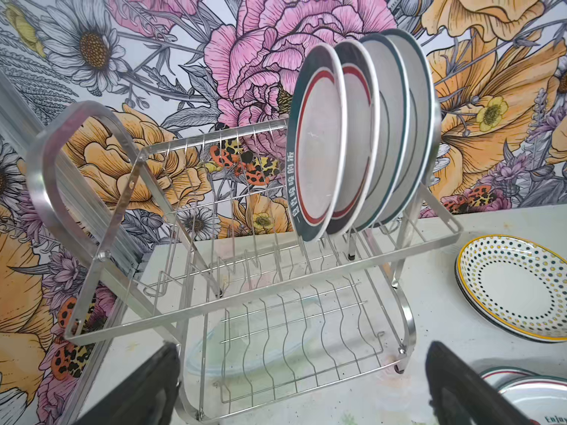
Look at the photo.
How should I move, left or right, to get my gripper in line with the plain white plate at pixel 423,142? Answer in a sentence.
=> To grasp the plain white plate at pixel 423,142, the jaws have to slide right.
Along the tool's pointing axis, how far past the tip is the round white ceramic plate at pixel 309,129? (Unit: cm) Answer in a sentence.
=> The along-axis distance from the fingertips to the round white ceramic plate at pixel 309,129 works out to 24.5 centimetres.
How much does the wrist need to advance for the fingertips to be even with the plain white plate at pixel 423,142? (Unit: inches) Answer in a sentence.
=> For the fingertips to be even with the plain white plate at pixel 423,142, the arm must advance 5.1 inches.
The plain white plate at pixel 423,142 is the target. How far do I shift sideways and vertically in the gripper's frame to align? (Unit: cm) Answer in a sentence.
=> The alignment correction needed for the plain white plate at pixel 423,142 in the end effector's frame is 9.2 centimetres to the right and 4.9 centimetres up.
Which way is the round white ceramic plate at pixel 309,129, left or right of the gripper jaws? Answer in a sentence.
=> To line up with the round white ceramic plate at pixel 309,129, the gripper must shift right.
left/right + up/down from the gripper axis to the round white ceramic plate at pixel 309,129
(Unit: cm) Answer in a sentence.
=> Aligning the claw with the round white ceramic plate at pixel 309,129 in the tool frame takes 1.0 centimetres to the right and 4.0 centimetres up.
